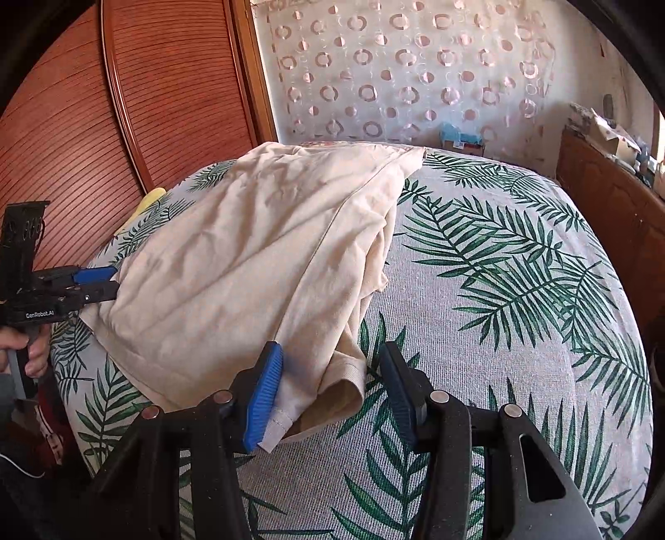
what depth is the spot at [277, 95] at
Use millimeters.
1782 mm.
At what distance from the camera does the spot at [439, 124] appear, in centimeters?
151.4 cm.
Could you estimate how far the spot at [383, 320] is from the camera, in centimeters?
17.5 cm.
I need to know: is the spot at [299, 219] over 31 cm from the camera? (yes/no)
No.
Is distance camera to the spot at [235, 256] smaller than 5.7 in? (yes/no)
No.
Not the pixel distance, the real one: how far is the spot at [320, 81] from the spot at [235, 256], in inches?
83.2 in.
